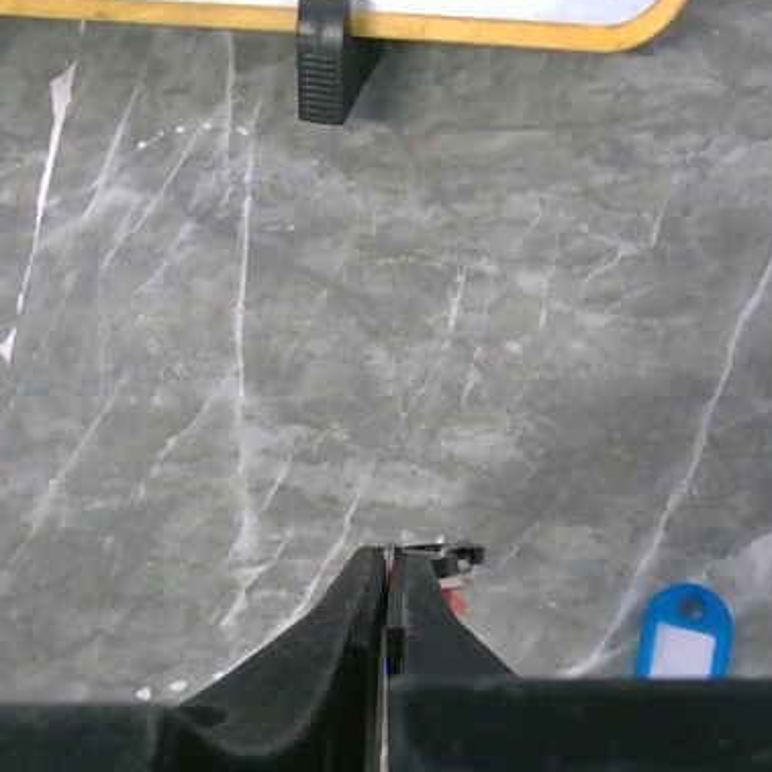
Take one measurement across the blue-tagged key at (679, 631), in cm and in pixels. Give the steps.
Physical size ≈ 2.2 cm
Edges: (642, 629), (732, 634)
Size in pixels = sqrt((732 - 642)^2 + (634 - 629)^2) = 90 px
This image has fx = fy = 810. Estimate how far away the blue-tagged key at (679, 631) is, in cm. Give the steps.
Depth = focal length * physical size / size in pixels = 810 * 2.2 / 90 = 19.8 cm
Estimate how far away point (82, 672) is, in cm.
23.7
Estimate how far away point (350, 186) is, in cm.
23.6
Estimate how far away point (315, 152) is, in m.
0.239
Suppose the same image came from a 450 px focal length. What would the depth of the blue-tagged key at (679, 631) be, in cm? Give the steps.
Depth = focal length * physical size / size in pixels = 450 * 2.2 / 90 = 11.0 cm
